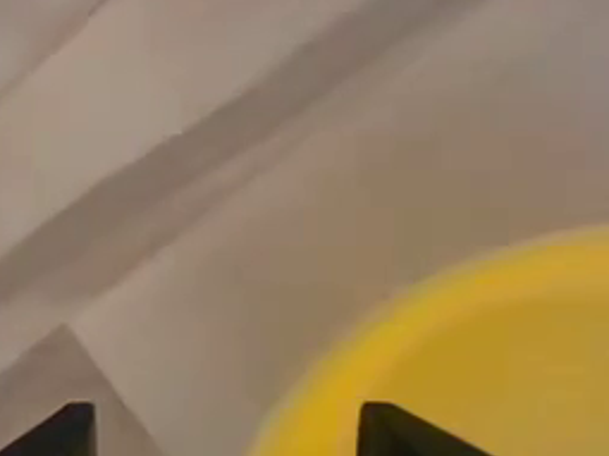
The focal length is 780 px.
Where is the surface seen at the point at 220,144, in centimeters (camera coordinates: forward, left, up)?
(15.3, 1.7, 1.6)

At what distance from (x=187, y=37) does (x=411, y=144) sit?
0.047m

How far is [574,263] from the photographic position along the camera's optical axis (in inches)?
6.10

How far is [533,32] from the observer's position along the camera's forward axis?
0.149 metres

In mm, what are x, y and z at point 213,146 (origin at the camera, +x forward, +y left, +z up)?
(153, 18, 16)

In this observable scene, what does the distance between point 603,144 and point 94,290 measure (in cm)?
9.8

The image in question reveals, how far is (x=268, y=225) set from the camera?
0.505ft

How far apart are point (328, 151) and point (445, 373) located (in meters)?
0.051

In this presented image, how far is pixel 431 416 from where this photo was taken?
6.42 inches

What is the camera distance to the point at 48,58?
6.02 inches

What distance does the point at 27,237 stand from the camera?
0.511ft

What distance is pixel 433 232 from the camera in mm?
153

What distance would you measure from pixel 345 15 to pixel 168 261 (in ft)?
0.186

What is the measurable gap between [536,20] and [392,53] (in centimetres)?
2.4

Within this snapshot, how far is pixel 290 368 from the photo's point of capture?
159 mm

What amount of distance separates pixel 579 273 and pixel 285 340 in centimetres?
5.5

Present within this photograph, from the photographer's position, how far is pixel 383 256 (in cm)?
15.3

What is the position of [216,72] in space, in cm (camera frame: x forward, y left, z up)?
(15.2, 1.7, 3.0)
